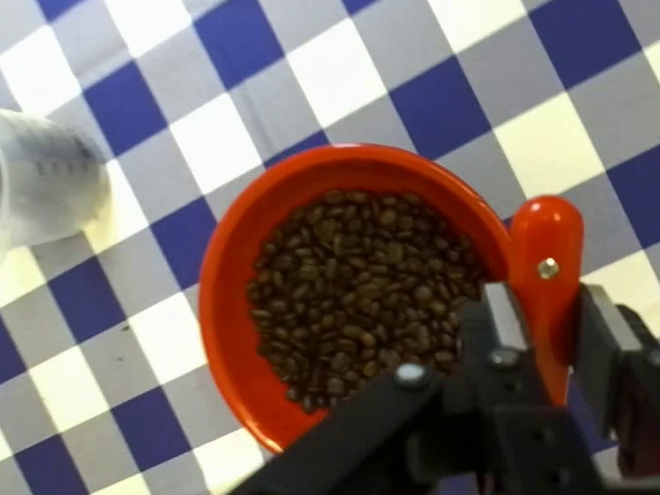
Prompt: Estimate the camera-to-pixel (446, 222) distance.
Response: ~33.0 centimetres

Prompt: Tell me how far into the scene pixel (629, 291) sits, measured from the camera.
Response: ~31.9 centimetres

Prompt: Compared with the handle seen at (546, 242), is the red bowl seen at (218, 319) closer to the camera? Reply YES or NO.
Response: NO

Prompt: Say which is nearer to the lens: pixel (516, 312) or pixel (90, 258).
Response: Pixel (516, 312)

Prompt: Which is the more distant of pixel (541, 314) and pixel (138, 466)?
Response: Pixel (138, 466)

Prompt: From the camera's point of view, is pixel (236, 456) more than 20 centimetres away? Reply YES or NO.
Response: YES

